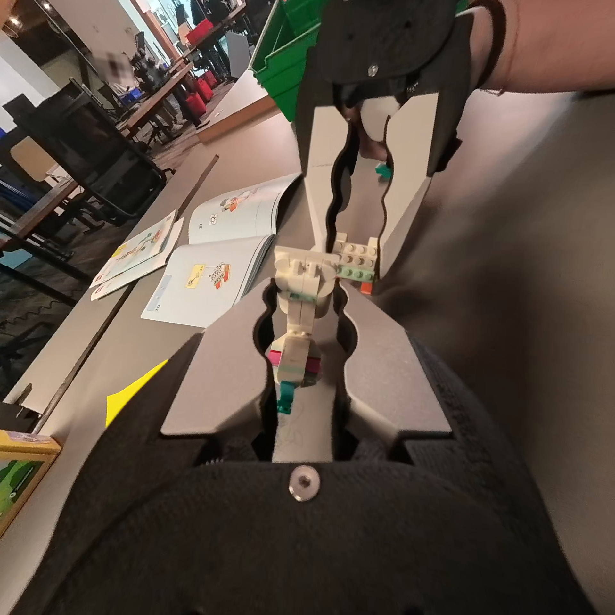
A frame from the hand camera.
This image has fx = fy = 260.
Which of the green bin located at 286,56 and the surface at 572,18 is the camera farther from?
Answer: The farther one is the green bin located at 286,56.
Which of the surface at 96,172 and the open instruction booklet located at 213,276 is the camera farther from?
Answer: The farther one is the surface at 96,172.
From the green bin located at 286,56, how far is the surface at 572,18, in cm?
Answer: I get 33.8 cm.
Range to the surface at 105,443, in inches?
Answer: It's roughly 2.4 in from the lens.
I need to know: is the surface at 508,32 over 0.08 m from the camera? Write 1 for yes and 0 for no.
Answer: 1
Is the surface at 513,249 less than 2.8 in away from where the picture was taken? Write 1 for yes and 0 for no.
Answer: 0
